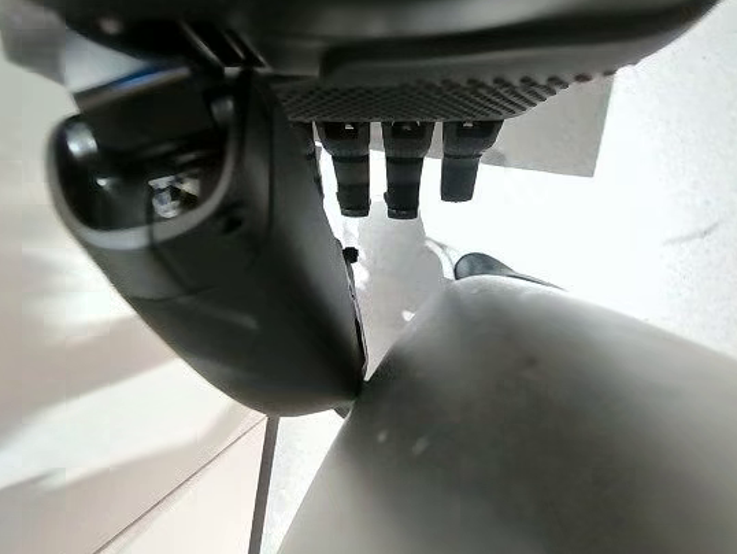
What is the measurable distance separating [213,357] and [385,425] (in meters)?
0.03

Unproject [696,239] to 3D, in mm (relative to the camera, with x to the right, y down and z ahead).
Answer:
(465, -53, 587)

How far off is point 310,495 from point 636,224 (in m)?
0.67

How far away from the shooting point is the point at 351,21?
49 millimetres

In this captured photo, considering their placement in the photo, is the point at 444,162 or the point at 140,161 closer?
the point at 140,161

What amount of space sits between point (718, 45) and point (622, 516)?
77.0 cm

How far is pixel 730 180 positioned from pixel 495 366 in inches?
27.69

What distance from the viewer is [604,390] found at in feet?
0.22

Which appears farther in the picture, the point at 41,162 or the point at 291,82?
the point at 41,162

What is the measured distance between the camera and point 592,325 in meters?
0.08

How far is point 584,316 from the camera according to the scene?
85 mm

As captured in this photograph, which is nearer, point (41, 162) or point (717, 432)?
point (717, 432)

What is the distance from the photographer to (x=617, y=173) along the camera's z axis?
60.9cm

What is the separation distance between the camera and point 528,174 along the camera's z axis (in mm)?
645

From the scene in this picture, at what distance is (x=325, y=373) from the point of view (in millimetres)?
77

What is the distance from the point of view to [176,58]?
0.161 ft

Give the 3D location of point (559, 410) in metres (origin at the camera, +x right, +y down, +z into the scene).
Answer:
(0.030, 0.021, 0.065)

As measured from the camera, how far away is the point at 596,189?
0.62 m

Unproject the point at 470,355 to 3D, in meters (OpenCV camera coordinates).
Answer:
(0.020, 0.016, 0.081)

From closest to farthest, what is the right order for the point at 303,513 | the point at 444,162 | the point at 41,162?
1. the point at 303,513
2. the point at 444,162
3. the point at 41,162

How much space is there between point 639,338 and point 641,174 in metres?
0.64

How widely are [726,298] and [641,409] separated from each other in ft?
2.29

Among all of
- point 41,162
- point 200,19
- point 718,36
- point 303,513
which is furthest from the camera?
point 718,36
